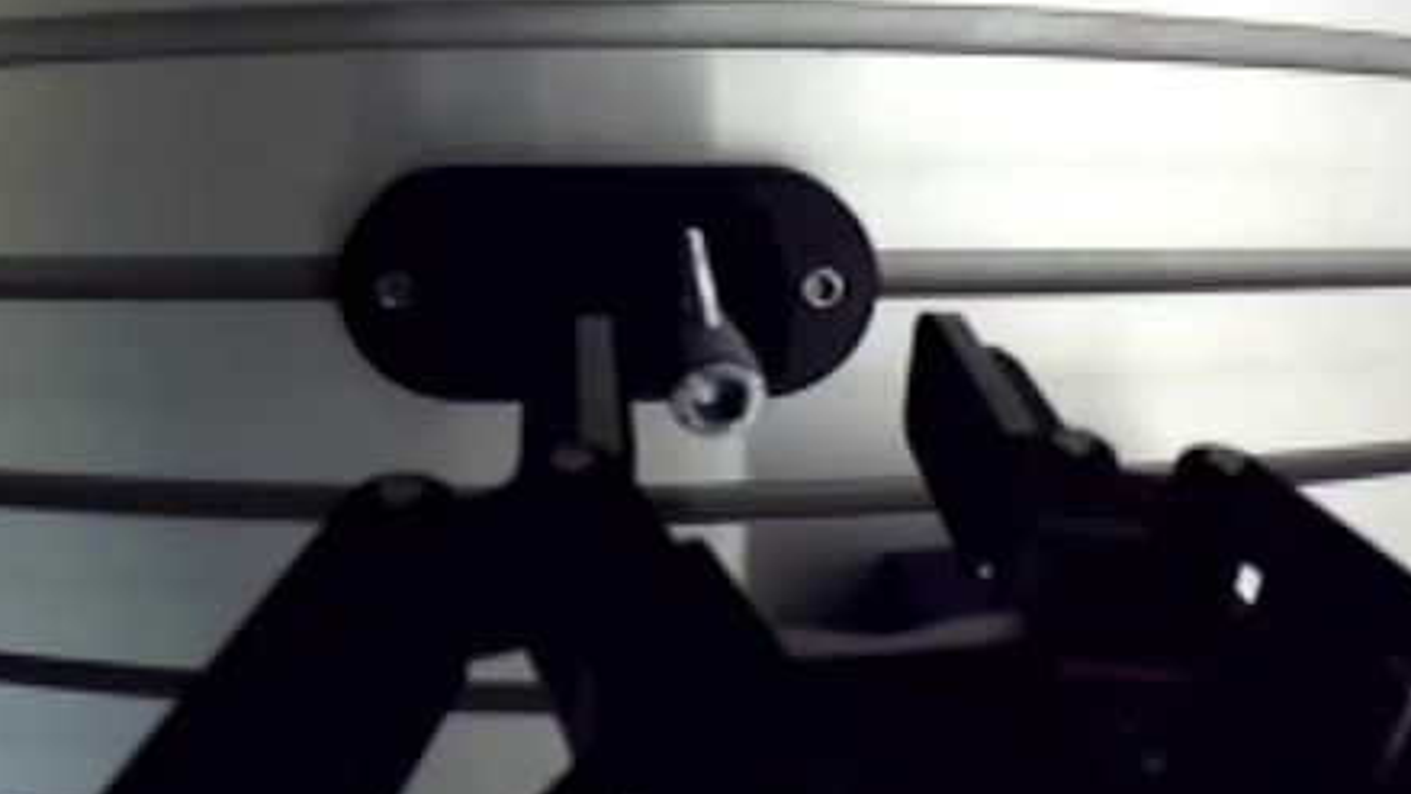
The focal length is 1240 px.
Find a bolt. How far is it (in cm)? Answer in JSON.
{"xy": [702, 342], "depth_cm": 19.8}
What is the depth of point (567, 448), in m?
0.139
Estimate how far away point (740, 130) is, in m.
0.238
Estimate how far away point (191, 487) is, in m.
0.261
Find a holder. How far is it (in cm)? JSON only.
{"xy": [483, 287], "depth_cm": 23.4}
